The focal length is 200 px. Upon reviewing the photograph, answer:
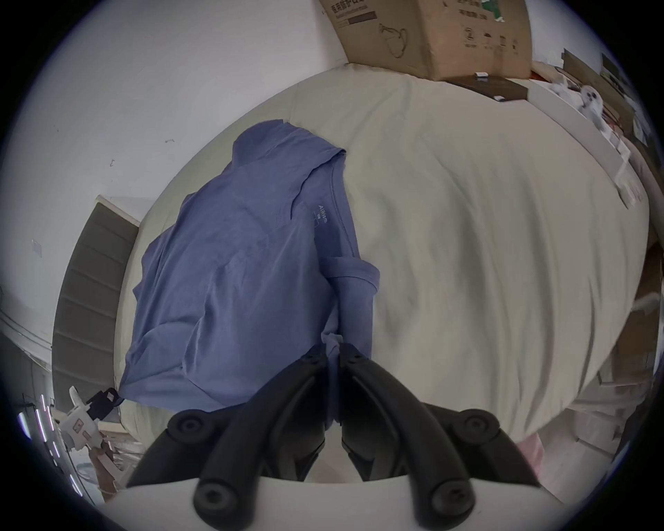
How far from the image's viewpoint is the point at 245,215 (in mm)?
268

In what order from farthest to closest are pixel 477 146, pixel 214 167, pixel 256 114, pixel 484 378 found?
pixel 256 114 → pixel 214 167 → pixel 477 146 → pixel 484 378

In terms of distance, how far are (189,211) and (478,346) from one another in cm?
52.0

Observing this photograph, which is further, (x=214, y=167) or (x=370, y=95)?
(x=214, y=167)

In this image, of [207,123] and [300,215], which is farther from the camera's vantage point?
[207,123]

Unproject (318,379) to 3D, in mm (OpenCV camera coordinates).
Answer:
(-6, 49, 75)

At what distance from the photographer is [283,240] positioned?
0.211m

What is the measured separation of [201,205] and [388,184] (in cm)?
36.3

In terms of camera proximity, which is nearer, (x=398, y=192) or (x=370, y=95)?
(x=398, y=192)

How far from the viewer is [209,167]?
0.487m

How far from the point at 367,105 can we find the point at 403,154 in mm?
196

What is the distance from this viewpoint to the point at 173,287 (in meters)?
0.289

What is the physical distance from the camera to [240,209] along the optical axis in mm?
279

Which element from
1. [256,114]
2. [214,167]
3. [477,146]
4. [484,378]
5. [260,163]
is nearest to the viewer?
[484,378]

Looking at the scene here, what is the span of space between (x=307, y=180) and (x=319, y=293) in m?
0.164

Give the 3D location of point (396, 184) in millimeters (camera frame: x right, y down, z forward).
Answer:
(72, -92, 202)

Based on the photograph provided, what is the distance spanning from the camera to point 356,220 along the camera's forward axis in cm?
20.2

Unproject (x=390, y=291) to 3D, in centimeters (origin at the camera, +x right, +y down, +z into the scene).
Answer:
(5.0, 2.2, 16.2)

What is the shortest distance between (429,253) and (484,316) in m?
0.074

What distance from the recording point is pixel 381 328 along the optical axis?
153 millimetres

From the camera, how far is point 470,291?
0.445 feet

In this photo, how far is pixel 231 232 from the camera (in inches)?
10.48

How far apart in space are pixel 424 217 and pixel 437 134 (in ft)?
0.509
